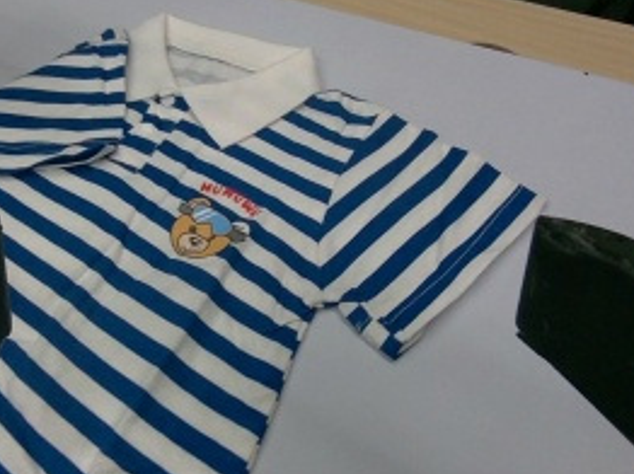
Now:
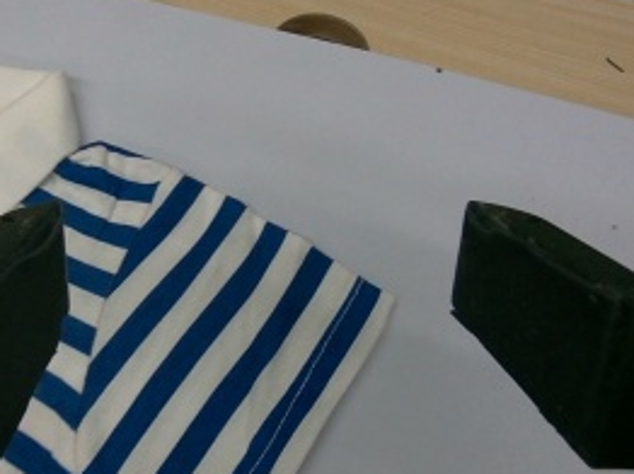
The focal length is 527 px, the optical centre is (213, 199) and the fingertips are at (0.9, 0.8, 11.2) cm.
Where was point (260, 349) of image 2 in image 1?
[446, 216]
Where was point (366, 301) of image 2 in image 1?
[524, 198]
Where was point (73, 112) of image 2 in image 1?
[317, 71]
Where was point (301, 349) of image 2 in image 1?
[476, 220]
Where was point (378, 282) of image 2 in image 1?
[534, 189]
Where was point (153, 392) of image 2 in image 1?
[371, 231]
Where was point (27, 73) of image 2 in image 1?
[287, 48]
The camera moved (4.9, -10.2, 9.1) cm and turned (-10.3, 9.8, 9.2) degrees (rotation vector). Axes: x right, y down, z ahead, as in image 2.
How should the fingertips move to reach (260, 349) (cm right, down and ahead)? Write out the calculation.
In image 1: (446, 216)
Lens distortion: small
Without the rotation = (446, 216) rotated by (10.3, -9.8, -9.2) degrees = (340, 94)
Disparity in y = 94 - 349 = -255 px
Pixels from centre = 94 - 199 = -105 px
Depth = (focal length × move down - pixels from centre × move ahead) / disparity = (527 × (-10.2) - (-105) × 9.1) / (-255) = (-5375.4 - (-955.5)) / (-255) = -4419.9 / (-255) = 17.3 cm
Right of the camera = (x - centre x) × depth / focal length = (260 - 213) × 17.3 / 527 = 1.5 cm
Down from the camera = (y - centre y) × depth / focal length = (349 - 199) × 17.3 / 527 = 4.9 cm
Offset = (right, down, depth) - fingertips = (1.5, 4.9, 17.3) - (0.9, 0.8, 11.2) = (0.6, 4.1, 6.1) cm
Between the fingers? no
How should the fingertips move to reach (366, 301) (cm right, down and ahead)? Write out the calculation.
In image 1: (524, 198)
Lens distortion: small
Without the rotation = (524, 198) rotated by (10.3, -9.8, -9.2) degrees = (407, 66)
Disparity in y = 66 - 301 = -235 px
Pixels from centre = 66 - 199 = -133 px
Depth = (focal length × move down - pixels from centre × move ahead) / disparity = (527 × (-10.2) - (-133) × 9.1) / (-235) = (-5375.4 - (-1210.3)) / (-235) = -4165.1 / (-235) = 17.7 cm
Right of the camera = (x - centre x) × depth / focal length = (366 - 213) × 17.7 / 527 = 5.1 cm
Down from the camera = (y - centre y) × depth / focal length = (301 - 199) × 17.7 / 527 = 3.4 cm
Offset = (right, down, depth) - fingertips = (5.1, 3.4, 17.7) - (0.9, 0.8, 11.2) = (4.2, 2.6, 6.5) cm
Between the fingers? no
